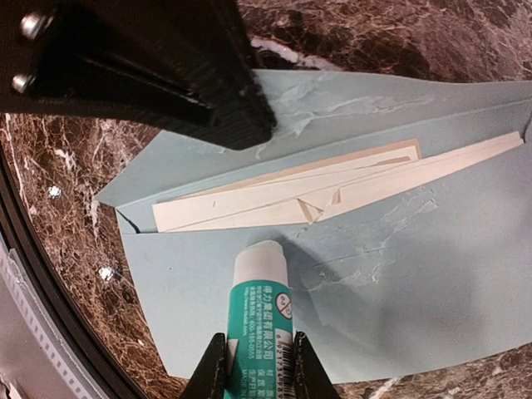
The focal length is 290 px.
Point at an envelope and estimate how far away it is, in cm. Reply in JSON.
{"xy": [411, 283], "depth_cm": 10.2}
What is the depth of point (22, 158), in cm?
19.0
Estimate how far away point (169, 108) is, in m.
0.067
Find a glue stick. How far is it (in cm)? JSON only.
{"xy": [259, 332], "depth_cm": 8.1}
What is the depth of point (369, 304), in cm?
10.9
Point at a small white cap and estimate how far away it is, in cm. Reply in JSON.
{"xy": [261, 262], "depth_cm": 10.3}
